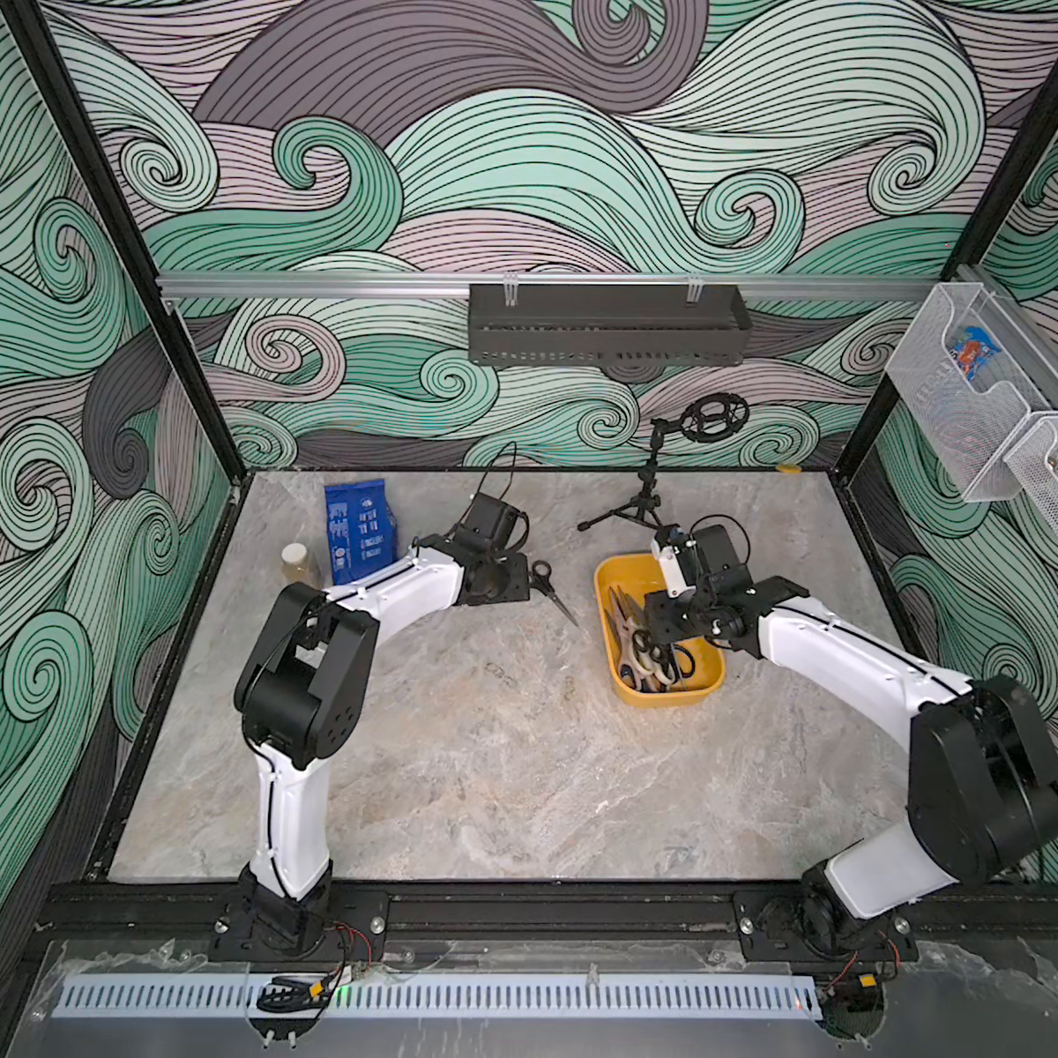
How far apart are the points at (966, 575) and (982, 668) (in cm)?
13.6
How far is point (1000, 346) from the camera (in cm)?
83.9
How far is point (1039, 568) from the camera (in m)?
0.83
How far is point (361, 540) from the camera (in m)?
1.08
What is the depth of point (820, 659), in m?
0.57
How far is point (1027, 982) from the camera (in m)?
0.71
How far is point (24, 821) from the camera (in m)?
0.73
